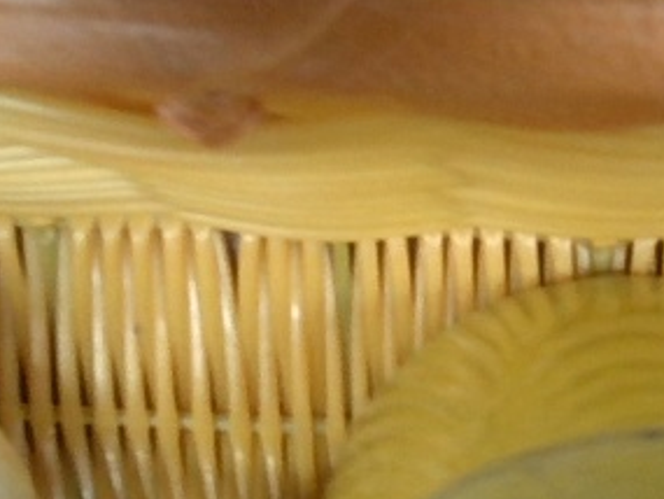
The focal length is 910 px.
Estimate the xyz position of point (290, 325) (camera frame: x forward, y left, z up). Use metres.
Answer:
(0.150, 0.006, -0.012)

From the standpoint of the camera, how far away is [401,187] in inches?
4.58

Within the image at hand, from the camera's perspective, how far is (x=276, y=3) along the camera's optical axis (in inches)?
2.95

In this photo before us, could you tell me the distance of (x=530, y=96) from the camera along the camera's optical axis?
7.7 cm

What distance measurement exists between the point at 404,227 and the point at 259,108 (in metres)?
0.057

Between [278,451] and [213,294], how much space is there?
29mm

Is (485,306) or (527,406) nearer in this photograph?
(527,406)

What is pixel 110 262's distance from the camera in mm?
150

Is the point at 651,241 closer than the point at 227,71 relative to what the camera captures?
No

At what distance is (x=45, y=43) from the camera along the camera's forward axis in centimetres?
7.9

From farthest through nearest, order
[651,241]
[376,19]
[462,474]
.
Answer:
1. [651,241]
2. [462,474]
3. [376,19]

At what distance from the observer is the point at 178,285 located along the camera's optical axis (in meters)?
0.150

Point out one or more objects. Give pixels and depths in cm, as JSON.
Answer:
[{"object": "tape", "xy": [653, 418], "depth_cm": 9.6}]

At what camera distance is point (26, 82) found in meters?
0.083

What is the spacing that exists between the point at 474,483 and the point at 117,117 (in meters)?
0.051

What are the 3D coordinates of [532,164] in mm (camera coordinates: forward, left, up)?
(97, -22, 9)

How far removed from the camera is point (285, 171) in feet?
0.353
